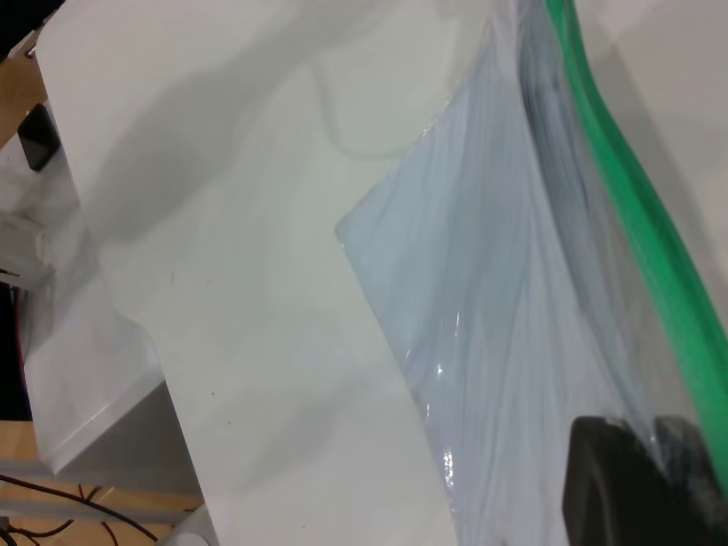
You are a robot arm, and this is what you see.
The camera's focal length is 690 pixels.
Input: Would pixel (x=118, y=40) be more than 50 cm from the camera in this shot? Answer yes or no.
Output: Yes.
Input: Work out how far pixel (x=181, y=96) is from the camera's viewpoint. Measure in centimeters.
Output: About 58.0 cm.
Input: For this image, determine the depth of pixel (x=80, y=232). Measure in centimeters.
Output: About 120.3 cm.
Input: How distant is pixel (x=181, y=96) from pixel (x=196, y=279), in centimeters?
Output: About 17.6 cm.
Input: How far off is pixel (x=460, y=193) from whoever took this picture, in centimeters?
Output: About 39.0 cm.
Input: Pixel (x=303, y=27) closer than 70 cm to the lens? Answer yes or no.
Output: Yes.
